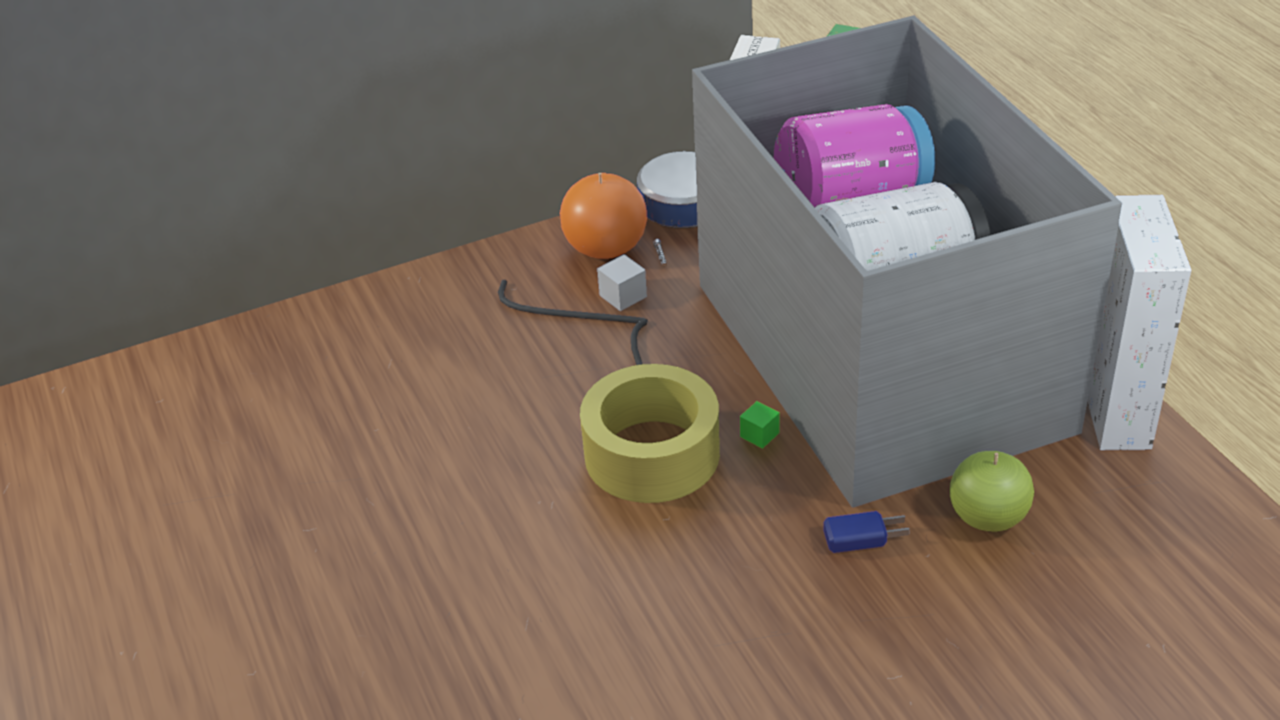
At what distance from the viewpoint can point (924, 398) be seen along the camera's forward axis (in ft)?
3.73

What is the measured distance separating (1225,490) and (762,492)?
0.35 meters

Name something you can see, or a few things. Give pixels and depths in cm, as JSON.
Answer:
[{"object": "charger", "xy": [860, 531], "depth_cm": 114.4}]

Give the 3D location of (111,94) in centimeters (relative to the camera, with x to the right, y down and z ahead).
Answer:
(-50.8, -25.5, 150.7)

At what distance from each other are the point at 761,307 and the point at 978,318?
0.677 ft

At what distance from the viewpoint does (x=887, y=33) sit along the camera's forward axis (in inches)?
51.21

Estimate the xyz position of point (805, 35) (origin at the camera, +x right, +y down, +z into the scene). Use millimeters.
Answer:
(324, -635, 3068)

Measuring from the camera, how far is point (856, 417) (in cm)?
112.4

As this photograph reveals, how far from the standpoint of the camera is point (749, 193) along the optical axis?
3.968 ft

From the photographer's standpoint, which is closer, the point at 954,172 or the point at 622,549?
the point at 622,549

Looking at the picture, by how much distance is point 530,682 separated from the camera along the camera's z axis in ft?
3.53

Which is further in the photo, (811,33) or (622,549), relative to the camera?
(811,33)

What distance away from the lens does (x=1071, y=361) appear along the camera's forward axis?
1174 mm

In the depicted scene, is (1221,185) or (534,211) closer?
(534,211)

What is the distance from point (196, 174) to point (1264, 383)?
1.51 metres

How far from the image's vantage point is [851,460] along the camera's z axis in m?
1.16

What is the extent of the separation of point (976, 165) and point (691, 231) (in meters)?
0.30

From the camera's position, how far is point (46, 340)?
1.63 m
